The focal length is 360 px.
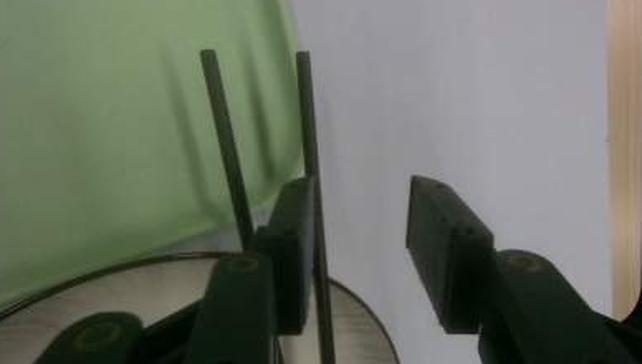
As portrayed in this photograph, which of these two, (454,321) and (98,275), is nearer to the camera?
(454,321)

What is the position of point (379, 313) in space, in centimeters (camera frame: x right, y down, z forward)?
(2.9, 6.5, 17.7)

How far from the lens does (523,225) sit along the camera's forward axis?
0.213 metres

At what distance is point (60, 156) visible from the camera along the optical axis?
0.112 metres

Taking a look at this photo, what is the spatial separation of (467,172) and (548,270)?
0.128 m

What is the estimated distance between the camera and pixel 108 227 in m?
0.119

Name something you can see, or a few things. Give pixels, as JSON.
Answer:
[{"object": "bowl", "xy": [105, 306]}]

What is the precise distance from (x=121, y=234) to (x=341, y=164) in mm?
87

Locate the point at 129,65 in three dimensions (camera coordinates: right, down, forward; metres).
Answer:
(-0.061, -0.037, 0.116)

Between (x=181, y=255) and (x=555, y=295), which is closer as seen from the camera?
(x=555, y=295)

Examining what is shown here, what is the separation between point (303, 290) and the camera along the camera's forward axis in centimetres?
7.5

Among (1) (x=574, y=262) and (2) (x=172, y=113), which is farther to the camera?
(1) (x=574, y=262)

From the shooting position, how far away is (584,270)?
24.9cm

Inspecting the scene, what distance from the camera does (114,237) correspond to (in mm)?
120

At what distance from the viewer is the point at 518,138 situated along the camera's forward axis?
201 millimetres

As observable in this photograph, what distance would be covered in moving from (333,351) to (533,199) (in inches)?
6.05

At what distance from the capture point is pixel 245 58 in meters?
0.130

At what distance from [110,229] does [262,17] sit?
0.090m
